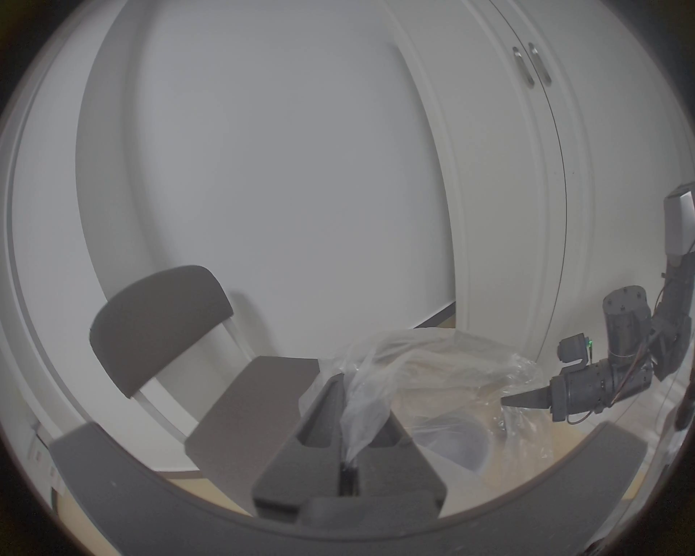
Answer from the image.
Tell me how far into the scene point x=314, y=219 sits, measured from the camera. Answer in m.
Approximately 0.668 m.

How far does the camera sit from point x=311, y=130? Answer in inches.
Approximately 22.5 in.

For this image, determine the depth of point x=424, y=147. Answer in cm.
Approximately 74.9 cm.

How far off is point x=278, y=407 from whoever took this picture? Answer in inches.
Approximately 14.2 in.

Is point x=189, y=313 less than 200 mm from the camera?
No.

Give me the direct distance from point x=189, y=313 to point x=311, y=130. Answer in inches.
Approximately 28.3 in.

